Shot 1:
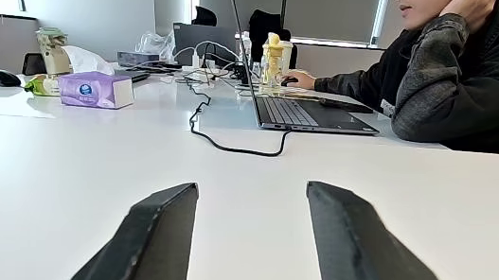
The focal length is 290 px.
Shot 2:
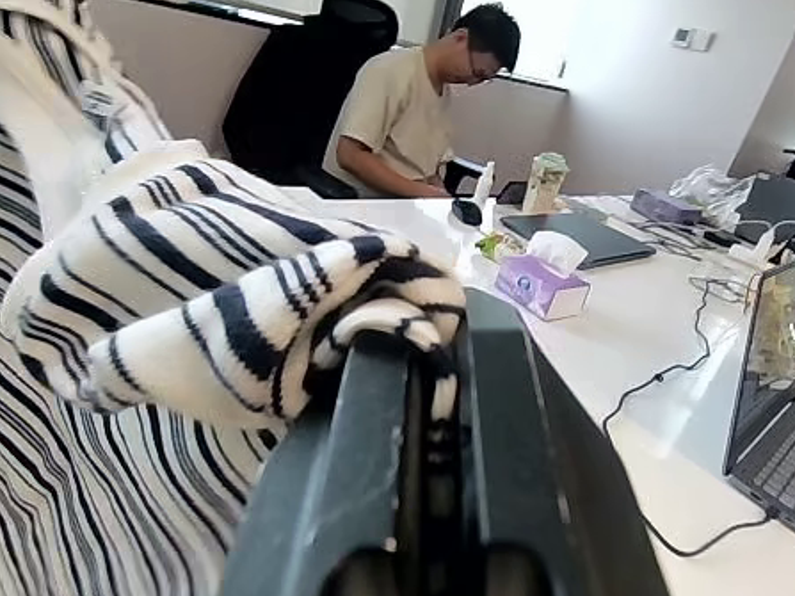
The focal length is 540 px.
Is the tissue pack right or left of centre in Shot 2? right
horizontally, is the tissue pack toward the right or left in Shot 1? left
